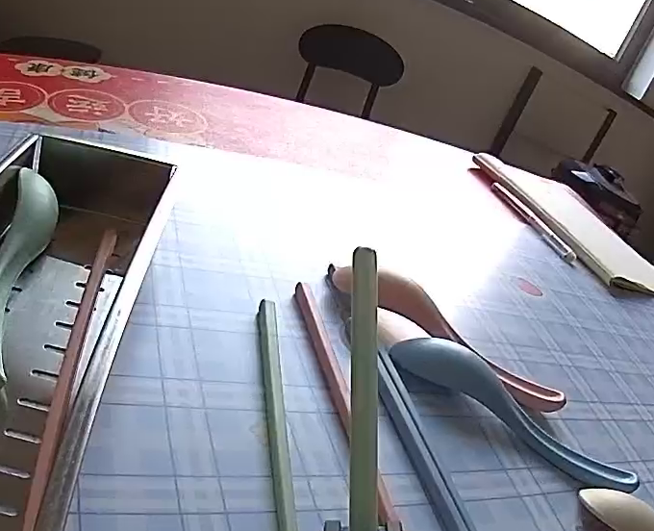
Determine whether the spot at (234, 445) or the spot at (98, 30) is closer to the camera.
spot at (234, 445)
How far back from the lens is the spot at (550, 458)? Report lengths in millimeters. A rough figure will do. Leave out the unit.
275
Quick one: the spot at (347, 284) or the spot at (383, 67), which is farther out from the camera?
spot at (383, 67)
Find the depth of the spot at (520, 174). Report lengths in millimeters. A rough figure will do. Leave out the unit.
760
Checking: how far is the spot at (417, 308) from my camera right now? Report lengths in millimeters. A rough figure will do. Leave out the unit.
320
